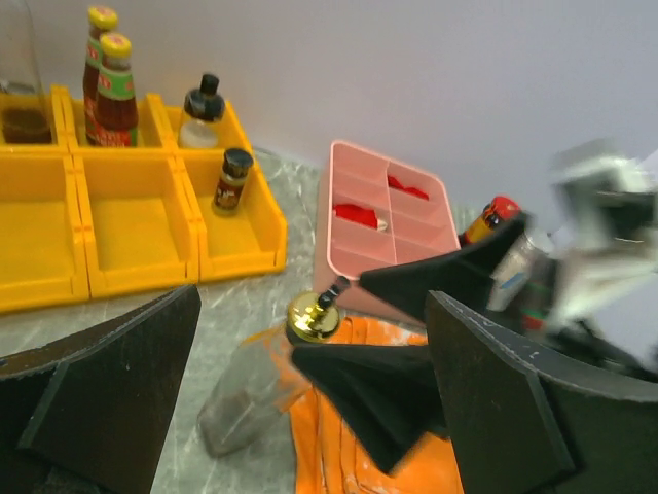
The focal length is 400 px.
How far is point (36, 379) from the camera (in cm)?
6.8
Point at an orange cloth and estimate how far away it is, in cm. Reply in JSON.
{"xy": [334, 465], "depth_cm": 41.9}
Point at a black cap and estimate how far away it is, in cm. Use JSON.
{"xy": [209, 86], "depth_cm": 57.6}
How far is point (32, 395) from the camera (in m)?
0.067
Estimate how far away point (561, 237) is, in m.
1.012
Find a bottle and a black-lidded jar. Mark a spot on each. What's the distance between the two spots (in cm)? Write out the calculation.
Bottle: pixel (115, 112), depth ≈ 50.8 cm
Black-lidded jar: pixel (239, 160), depth ≈ 55.2 cm
Difference in the image plane ≈ 15.7 cm
Depth difference = 55.2 - 50.8 = 4.4 cm
Total distance = √(difference in the image plane² + depth difference²) = √(15.7² + 4.4²) = 16.3 cm
